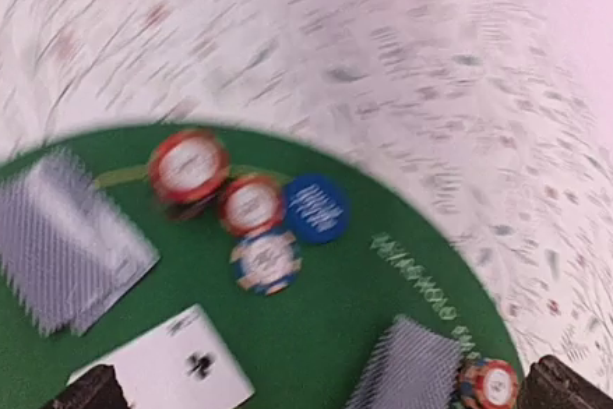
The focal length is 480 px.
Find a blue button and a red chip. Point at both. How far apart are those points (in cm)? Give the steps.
Blue button: at (317, 217), depth ≈ 31.6 cm
Red chip: at (190, 166), depth ≈ 26.0 cm
Gap in the image plane ≈ 7.9 cm
Depth gap = 31.6 − 26.0 = 5.6 cm
Total distance = √(gap in the image plane² + depth gap²) = √(7.9² + 5.6²) = 9.7 cm
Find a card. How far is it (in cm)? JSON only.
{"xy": [180, 377], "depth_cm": 23.3}
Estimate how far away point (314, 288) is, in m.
0.30
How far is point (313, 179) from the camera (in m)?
0.33
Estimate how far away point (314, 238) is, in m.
0.31
